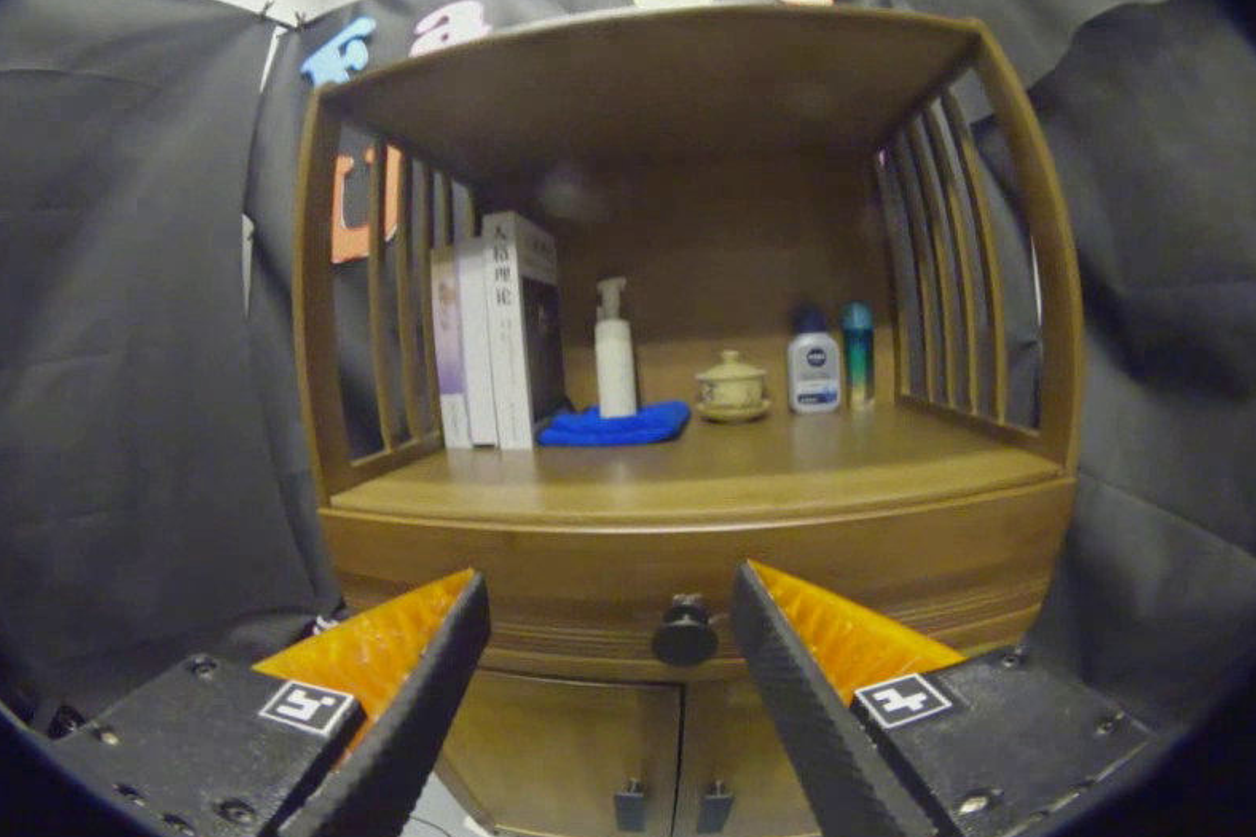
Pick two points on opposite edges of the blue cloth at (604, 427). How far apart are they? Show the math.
Actual size ~ 14.8 cm
Edge pixels: (541, 434), (687, 419)
Size in the image = sqrt((687 - 541)**2 + (434 - 419)**2) = 147 px
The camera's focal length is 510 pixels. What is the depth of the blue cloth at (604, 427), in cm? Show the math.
Distance = focal length * actual size / size in the image = 510 * 14.8 / 147 = 51.3 cm
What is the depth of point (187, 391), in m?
0.809
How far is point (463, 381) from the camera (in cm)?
51.9
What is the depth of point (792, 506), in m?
0.283
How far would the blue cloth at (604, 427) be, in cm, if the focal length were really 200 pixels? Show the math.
Distance = focal length * actual size / size in the image = 200 * 14.8 / 147 = 20.1 cm
